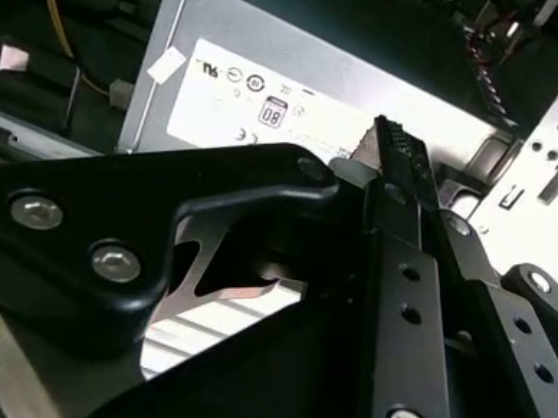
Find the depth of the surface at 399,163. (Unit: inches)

5.5 inches

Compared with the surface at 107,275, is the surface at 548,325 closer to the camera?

No

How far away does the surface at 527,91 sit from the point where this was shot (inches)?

9.0 inches

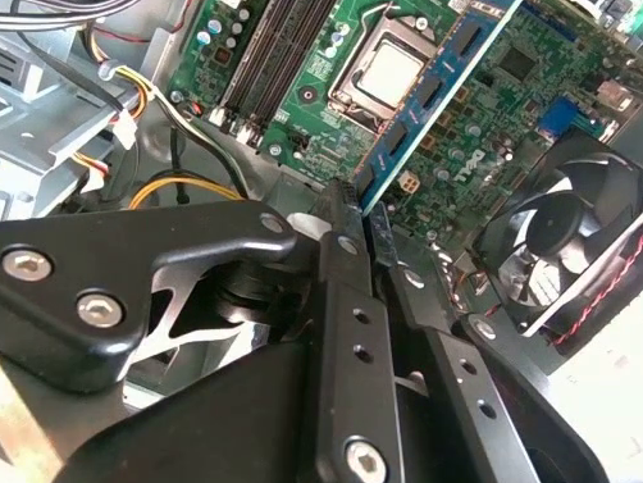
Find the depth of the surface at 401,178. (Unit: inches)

14.0 inches

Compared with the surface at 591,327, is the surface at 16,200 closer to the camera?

Yes

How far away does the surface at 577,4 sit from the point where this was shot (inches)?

9.6 inches

